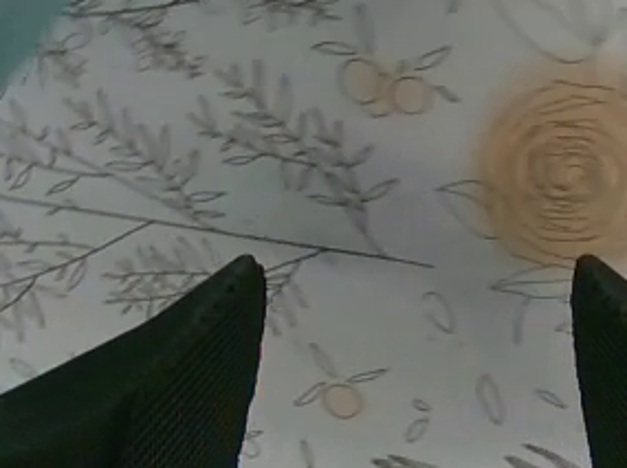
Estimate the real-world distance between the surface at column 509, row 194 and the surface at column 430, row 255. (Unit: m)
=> 0.022 m
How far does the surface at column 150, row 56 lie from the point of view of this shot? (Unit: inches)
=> 7.3 in
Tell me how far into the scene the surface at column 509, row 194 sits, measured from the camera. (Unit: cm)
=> 17.9 cm
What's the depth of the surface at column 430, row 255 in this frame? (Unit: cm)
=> 18.8 cm
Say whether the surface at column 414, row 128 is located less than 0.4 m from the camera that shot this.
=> yes
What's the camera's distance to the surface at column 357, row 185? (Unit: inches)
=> 7.3 in
